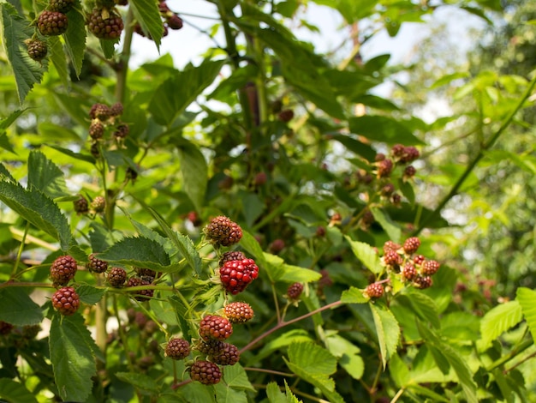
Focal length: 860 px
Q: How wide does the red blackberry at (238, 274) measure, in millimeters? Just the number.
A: 20
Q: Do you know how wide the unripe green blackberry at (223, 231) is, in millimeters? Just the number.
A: 15
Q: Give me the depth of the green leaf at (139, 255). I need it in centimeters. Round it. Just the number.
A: 45
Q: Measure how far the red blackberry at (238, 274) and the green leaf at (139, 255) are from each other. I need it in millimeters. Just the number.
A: 53
